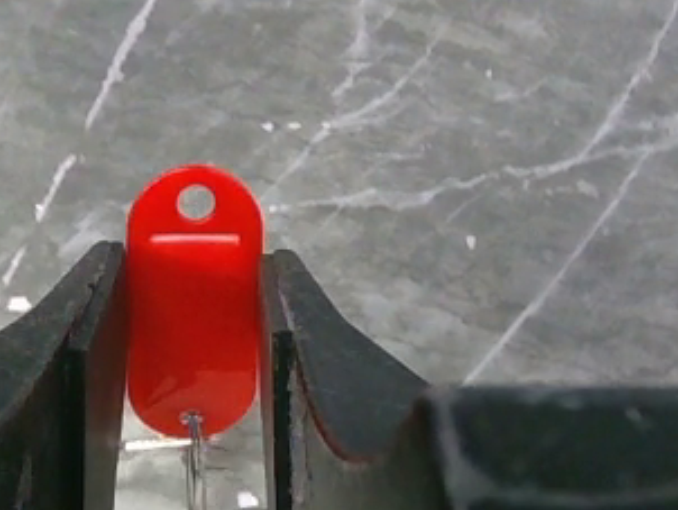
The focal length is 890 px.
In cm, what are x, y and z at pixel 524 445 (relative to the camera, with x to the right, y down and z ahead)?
(0.7, 0.7, 3.5)

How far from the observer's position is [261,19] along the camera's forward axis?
374mm

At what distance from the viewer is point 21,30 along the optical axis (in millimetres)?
358

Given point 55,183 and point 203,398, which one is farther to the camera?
point 55,183

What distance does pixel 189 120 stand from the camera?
1.174 feet

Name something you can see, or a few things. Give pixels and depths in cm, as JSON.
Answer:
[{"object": "key", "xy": [194, 295], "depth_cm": 14.2}]

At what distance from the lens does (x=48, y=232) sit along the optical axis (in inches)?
13.33

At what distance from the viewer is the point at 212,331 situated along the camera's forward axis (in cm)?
14.4

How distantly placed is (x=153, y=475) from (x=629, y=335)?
0.188 m

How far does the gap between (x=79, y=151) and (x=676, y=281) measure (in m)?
0.243

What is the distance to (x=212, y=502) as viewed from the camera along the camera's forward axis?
12.73 inches

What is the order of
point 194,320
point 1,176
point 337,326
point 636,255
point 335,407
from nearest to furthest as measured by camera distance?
point 335,407
point 337,326
point 194,320
point 1,176
point 636,255

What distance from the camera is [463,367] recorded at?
0.347 meters

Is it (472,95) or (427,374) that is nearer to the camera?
(427,374)

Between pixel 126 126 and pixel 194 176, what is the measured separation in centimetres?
23.0

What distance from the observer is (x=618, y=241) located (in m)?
0.368

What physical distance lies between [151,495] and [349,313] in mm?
99

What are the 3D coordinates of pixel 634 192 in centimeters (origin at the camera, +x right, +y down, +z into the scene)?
(11.9, -2.7, 37.4)
